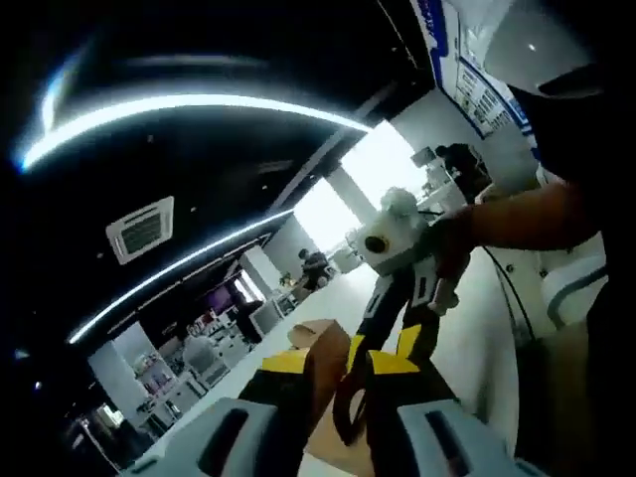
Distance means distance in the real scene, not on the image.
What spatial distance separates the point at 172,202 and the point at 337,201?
3.699m

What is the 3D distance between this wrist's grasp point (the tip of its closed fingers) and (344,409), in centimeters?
11.0

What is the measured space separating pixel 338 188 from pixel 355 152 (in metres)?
0.949

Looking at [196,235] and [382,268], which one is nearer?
[382,268]

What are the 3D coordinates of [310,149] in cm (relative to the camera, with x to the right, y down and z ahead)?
(-45.7, -212.2, 377.8)

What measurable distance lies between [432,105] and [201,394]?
6653mm

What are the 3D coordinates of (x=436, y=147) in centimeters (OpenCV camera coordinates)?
(209.8, -221.4, 348.7)

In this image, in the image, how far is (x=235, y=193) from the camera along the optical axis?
3.153 m

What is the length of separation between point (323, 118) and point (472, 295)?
316.6cm

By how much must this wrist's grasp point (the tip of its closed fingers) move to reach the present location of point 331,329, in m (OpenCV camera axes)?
(-0.001, 0.089, 0.261)

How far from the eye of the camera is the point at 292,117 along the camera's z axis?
249.2 cm

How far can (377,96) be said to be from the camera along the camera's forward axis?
297.9cm

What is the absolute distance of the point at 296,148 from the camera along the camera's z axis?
132.47 inches

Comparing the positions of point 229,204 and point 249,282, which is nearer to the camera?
point 229,204

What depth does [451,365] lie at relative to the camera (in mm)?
202

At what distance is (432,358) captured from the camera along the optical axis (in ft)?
0.783

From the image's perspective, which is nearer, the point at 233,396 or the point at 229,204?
the point at 233,396

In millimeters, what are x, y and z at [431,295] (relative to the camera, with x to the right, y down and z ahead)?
(85, 34, 167)

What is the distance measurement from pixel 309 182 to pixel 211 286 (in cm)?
392.7

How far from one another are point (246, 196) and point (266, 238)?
2436 mm

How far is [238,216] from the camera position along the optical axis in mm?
3921

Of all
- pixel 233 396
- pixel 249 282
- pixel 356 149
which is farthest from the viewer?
pixel 249 282

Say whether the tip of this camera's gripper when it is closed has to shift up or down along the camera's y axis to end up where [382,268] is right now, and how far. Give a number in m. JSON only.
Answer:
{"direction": "up", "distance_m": 0.036}

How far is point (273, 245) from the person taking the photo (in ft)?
19.479

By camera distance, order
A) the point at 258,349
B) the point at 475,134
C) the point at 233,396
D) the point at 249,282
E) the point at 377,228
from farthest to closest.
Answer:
the point at 249,282
the point at 475,134
the point at 258,349
the point at 233,396
the point at 377,228

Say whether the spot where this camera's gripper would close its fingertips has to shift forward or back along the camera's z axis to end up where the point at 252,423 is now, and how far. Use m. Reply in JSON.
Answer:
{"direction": "back", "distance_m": 0.079}

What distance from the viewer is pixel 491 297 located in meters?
0.244
